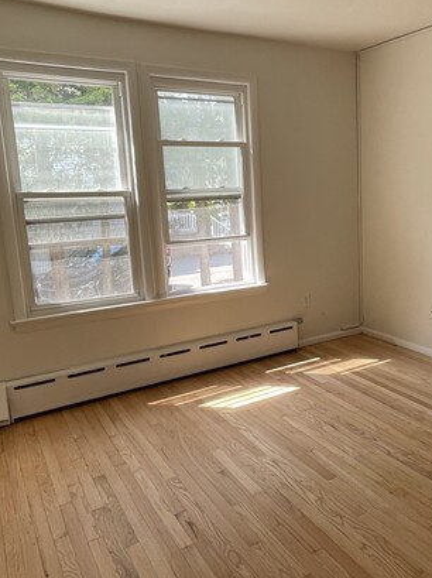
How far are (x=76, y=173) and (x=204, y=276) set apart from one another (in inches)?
47.3

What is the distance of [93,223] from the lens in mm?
3601

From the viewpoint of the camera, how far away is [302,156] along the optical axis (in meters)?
4.13

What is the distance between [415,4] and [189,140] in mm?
1851

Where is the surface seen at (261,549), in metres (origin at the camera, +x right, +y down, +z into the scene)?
(0.21, 1.06, 2.00)

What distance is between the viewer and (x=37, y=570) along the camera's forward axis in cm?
210

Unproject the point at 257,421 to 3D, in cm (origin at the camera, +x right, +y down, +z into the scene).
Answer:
(29, 84, 308)

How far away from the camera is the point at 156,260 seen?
147 inches

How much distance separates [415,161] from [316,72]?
1.18 metres

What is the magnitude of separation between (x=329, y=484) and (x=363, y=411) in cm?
81

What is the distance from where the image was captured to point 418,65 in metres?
3.58

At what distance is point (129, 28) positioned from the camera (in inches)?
137

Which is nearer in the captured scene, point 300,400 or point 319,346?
point 300,400

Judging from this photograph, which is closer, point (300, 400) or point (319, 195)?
point (300, 400)

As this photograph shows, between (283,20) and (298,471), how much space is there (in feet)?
9.83

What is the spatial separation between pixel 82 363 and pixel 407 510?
7.89 ft

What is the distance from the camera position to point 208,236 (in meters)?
3.95

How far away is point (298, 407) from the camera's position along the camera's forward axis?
127 inches

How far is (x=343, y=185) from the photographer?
4.36 m

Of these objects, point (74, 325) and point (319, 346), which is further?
point (319, 346)

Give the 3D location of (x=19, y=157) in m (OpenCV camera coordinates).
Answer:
(-1.21, -0.85, 3.36)
